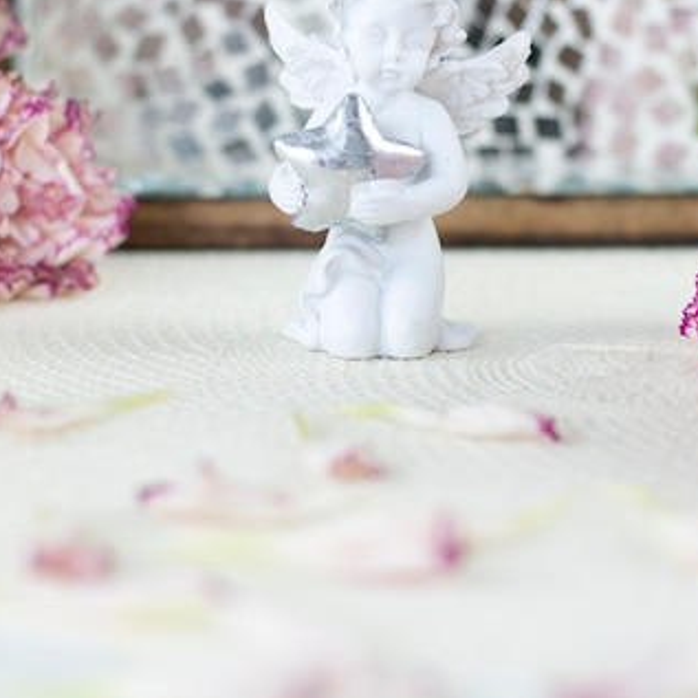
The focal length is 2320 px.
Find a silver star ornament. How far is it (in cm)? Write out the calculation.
Pixel: (342, 161)
Edges: (293, 216), (379, 133)
Size in pixels = sqrt((379 - 293)^2 + (216 - 133)^2) = 120 px
Actual size ≈ 2.6 cm
Distance from the camera = focal length * actual size / size in pixels = 2320 * 2.6 / 120 = 50.3 cm
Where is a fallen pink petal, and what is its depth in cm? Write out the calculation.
Pixel: (467, 421)
Edges: (342, 410), (558, 428)
Size in pixels = sqrt((558 - 342)^2 + (428 - 410)^2) = 217 px
Actual size ≈ 4.1 cm
Distance from the camera = focal length * actual size / size in pixels = 2320 * 4.1 / 217 = 43.8 cm
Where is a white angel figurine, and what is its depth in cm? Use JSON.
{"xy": [382, 153], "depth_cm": 50.1}
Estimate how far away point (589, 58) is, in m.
0.69
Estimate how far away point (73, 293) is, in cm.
59.8
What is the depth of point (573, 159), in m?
0.69
